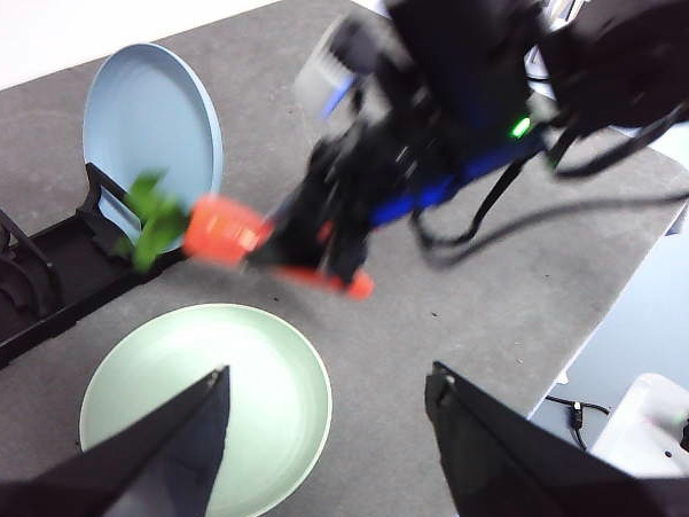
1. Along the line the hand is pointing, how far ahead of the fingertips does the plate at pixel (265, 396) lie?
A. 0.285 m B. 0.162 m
A. 0.285 m
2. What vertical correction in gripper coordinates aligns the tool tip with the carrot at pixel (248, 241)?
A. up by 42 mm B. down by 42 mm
B. down by 42 mm
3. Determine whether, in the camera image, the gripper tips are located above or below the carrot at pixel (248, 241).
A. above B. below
B. below
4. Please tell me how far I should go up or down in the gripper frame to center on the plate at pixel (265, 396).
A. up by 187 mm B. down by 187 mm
B. down by 187 mm
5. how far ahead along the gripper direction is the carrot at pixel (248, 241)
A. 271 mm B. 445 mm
A. 271 mm
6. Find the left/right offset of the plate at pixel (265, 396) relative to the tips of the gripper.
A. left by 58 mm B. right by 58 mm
A. left by 58 mm
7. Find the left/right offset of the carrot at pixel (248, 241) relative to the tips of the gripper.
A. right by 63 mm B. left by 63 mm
B. left by 63 mm
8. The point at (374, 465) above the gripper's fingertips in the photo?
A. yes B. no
B. no
